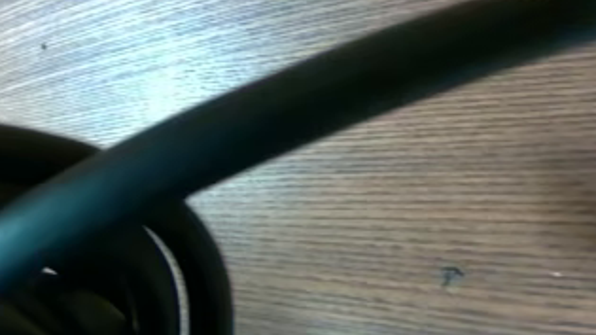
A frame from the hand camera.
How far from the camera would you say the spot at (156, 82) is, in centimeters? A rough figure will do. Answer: Seen from the camera, the spot at (156, 82) lies at a depth of 27 centimeters.
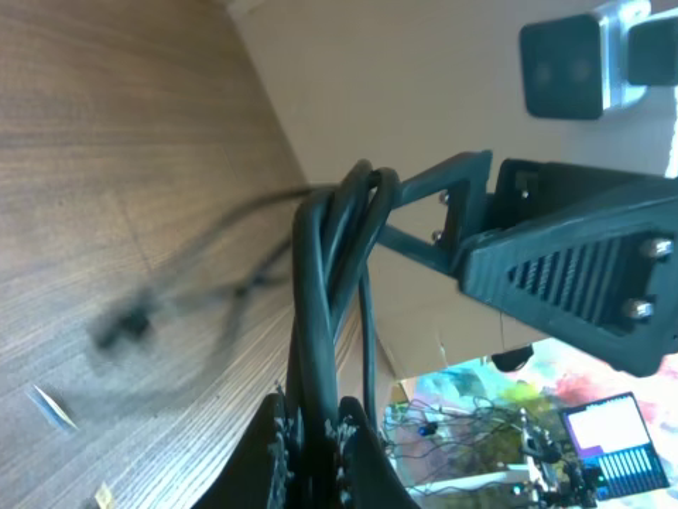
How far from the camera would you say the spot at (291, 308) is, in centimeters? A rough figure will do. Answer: Seen from the camera, the spot at (291, 308) lies at a depth of 66 centimeters.
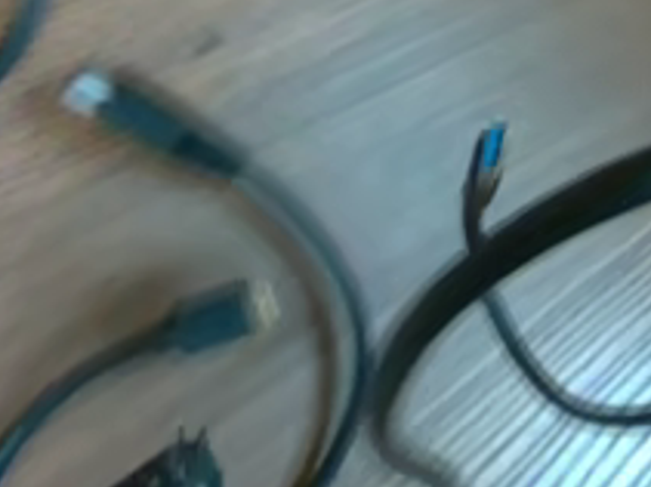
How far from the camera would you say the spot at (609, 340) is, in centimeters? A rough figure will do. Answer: Seen from the camera, the spot at (609, 340) lies at a depth of 38 centimeters.
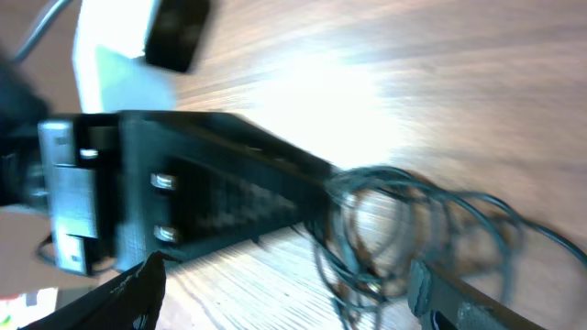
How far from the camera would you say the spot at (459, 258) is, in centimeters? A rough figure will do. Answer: Seen from the camera, the spot at (459, 258) lies at a depth of 26 centimeters.
